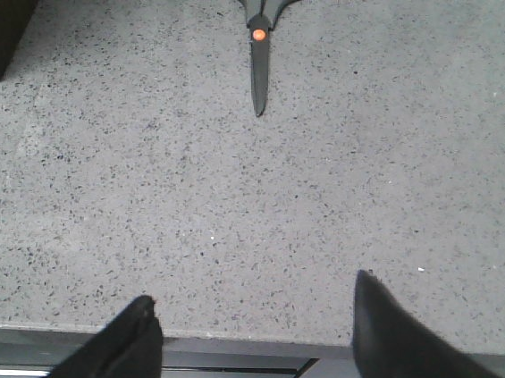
### How far forward, along the gripper's axis, is the scissors at pixel 259,54 from the tips of the jaws, in inches? Round it.
11 inches

### Looking at this wrist-camera photo, should the end effector go up or down to be pointed right at the scissors at pixel 259,54?
up

